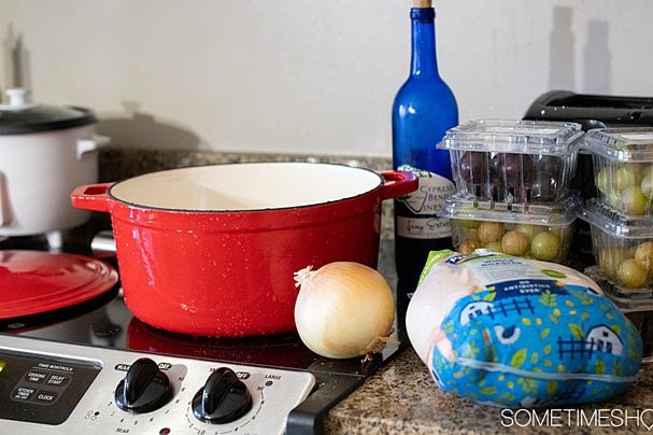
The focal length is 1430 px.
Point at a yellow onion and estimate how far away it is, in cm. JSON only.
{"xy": [343, 309], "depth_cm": 126.1}
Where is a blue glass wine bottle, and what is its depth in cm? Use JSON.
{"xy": [421, 150], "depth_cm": 152.1}
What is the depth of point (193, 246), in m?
1.306
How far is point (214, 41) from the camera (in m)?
1.804
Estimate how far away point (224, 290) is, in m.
1.319
